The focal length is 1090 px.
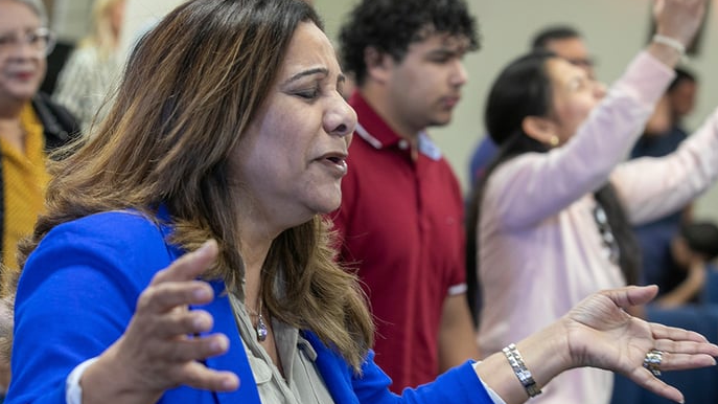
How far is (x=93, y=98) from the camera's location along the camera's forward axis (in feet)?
10.7

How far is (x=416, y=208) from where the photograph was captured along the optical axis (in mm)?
2452

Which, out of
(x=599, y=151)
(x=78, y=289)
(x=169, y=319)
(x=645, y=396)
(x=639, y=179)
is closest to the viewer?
(x=169, y=319)

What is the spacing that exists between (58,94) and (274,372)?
2.55 metres

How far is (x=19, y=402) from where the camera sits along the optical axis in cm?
114

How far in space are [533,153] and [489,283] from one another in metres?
0.35

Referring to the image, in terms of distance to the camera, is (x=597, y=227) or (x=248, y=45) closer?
(x=248, y=45)

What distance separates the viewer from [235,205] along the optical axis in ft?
4.78

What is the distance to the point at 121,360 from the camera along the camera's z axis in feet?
3.37

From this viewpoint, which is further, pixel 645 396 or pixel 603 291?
pixel 645 396

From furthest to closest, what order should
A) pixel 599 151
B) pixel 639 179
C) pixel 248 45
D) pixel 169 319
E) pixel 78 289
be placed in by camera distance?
pixel 639 179
pixel 599 151
pixel 248 45
pixel 78 289
pixel 169 319

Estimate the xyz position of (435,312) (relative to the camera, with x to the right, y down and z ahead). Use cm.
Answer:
(17, 25, 248)

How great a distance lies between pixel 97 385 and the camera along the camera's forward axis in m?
1.05

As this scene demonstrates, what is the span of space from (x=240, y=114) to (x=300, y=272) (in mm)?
301

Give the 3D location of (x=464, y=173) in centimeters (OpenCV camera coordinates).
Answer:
(49, -13, 506)

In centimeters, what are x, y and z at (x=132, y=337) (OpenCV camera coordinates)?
(-21, 13, 102)

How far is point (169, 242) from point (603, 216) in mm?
1729

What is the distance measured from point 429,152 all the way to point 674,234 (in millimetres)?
2979

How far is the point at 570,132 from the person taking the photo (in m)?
2.88

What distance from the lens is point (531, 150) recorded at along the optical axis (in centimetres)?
283

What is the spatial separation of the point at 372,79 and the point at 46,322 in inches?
60.9

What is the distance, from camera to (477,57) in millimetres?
4846
